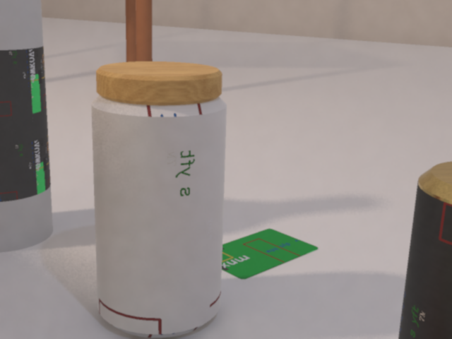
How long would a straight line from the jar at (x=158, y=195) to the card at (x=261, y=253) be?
approximately 16.9 cm
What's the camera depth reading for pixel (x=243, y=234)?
approximately 51.1 cm
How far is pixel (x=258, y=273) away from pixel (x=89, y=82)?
approximately 93.0 cm
